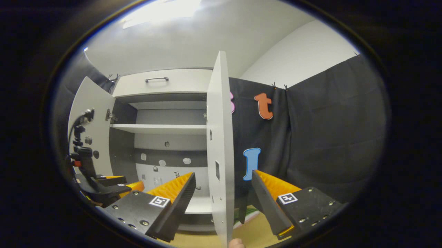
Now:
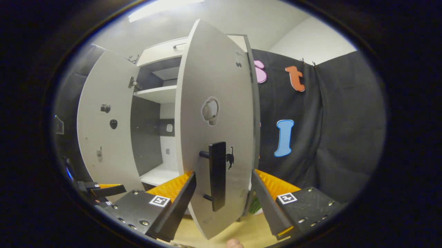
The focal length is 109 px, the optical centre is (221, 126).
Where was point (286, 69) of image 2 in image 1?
[255, 97]
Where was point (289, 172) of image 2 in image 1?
hidden
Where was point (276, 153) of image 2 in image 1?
[245, 178]
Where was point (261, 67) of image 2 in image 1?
[231, 98]
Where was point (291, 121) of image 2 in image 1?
[258, 149]
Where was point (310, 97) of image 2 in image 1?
[278, 123]
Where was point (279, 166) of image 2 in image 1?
[250, 189]
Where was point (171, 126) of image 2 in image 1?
[144, 155]
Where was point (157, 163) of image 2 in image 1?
hidden
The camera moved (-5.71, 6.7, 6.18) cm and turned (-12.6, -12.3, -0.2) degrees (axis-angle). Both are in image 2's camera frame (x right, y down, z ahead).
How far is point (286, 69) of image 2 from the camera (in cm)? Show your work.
Same point in image 1: (255, 97)
Lens distortion: too large to triangulate
Depth by eye ≈ 64.7 cm
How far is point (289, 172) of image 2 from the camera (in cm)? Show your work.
Same point in image 1: hidden, so can't triangulate
Depth by eye ≈ 74.1 cm
